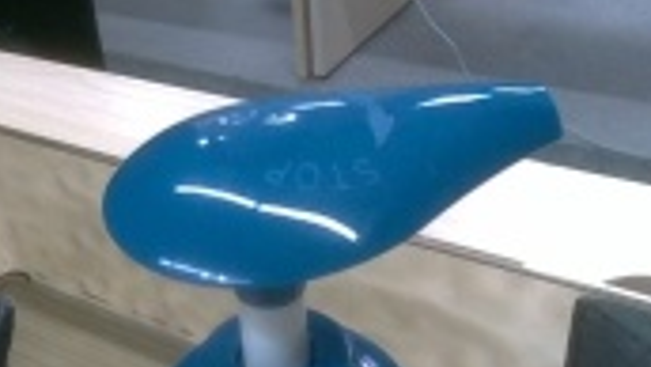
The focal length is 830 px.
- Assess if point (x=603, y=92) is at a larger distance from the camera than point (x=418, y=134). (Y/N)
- Y
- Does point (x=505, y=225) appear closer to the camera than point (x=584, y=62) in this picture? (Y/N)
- Y
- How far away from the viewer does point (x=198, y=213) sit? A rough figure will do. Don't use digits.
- eighty-one millimetres
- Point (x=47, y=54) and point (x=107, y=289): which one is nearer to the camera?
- point (x=107, y=289)
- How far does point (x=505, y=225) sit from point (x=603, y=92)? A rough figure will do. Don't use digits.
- one thousand four hundred thirteen millimetres
